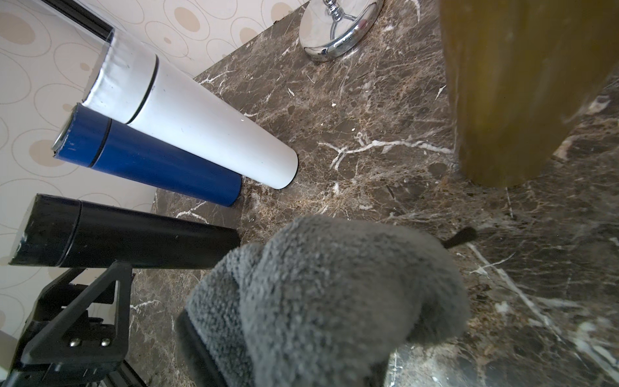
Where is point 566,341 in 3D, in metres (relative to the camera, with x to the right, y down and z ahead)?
(0.173, 0.093, 0.148)

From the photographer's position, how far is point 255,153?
26.6 cm

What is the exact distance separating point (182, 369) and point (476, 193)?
483 millimetres

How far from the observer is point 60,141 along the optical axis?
8.84 inches

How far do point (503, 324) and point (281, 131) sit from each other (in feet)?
1.115

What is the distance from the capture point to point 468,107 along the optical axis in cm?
12.0

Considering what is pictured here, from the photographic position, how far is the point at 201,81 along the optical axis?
631 mm

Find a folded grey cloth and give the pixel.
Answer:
(336, 296)

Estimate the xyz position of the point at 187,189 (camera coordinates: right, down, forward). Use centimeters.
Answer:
(-18.7, -0.5, 33.4)

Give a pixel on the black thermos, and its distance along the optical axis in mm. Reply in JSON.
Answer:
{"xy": [125, 241], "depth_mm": 238}

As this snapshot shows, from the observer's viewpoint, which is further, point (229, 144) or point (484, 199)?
point (229, 144)

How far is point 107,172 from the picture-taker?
26.5 cm

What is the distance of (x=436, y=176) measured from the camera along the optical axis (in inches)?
8.59

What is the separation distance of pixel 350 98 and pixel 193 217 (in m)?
0.386

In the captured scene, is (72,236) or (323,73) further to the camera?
(323,73)

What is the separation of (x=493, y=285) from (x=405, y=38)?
27.5 cm

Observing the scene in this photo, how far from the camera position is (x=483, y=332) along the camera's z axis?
6.76 inches

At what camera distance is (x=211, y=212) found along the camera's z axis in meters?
0.431
